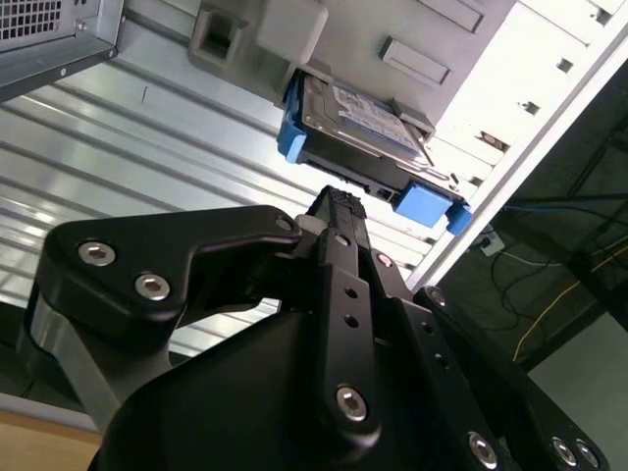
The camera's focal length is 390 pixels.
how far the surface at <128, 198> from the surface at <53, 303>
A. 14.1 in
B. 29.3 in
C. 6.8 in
A

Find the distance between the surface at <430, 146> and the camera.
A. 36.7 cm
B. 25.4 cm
A

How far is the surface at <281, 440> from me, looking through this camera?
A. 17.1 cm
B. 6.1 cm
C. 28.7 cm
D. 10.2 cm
B

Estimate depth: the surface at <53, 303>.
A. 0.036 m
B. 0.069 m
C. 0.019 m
B

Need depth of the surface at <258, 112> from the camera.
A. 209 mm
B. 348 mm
B

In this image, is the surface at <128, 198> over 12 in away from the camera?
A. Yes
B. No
A

